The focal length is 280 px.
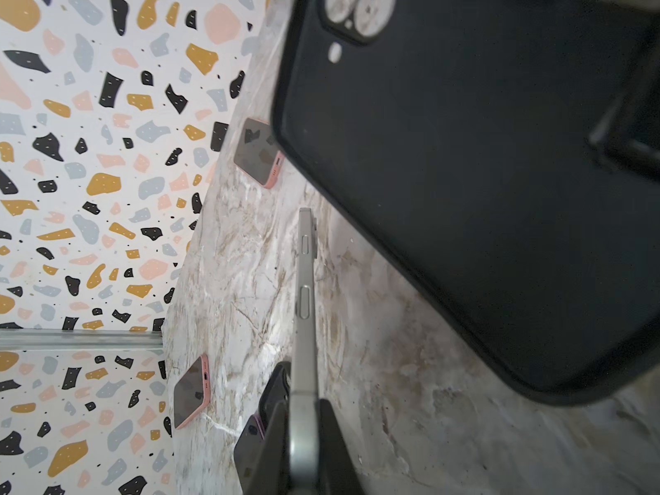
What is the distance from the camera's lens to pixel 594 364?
0.068 meters

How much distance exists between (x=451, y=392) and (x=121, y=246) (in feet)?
2.215

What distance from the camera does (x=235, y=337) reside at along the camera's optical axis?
0.369m

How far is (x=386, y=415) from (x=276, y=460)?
0.476ft

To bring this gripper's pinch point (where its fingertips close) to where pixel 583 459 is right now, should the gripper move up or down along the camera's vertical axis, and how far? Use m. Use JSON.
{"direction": "down", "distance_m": 0.027}

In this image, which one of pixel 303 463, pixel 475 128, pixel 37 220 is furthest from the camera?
pixel 37 220

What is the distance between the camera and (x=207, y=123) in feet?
1.821

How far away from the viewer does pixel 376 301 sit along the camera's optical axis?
0.210 meters

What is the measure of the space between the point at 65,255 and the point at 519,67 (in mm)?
746

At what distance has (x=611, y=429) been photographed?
12.1cm

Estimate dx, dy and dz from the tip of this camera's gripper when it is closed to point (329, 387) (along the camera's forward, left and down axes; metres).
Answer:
(0.136, -0.010, 0.053)

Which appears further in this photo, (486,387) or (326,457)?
(486,387)

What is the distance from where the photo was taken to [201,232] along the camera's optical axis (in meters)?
0.570

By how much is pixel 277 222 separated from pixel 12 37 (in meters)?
0.475

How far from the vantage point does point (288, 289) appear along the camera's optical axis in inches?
11.76

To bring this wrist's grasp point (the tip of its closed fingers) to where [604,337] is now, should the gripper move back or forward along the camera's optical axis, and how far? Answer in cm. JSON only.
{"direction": "back", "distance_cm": 2.2}

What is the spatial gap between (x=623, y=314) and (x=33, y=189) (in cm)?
72.2

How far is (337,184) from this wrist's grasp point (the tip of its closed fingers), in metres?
0.085

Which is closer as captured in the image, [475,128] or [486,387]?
[475,128]

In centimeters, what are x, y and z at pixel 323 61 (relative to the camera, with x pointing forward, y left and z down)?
(11.8, 0.3, -7.1)

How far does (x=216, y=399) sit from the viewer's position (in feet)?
1.246

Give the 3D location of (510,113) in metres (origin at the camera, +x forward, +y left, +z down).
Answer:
(0.080, -0.046, -0.033)

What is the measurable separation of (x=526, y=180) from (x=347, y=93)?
0.068 m

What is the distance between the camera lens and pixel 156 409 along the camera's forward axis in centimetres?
58.0

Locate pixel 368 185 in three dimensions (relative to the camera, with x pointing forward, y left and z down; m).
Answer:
(0.109, -0.014, -0.022)

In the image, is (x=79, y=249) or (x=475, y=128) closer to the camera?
(x=475, y=128)

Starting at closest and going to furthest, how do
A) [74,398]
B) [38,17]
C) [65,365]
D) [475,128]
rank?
[475,128], [38,17], [74,398], [65,365]
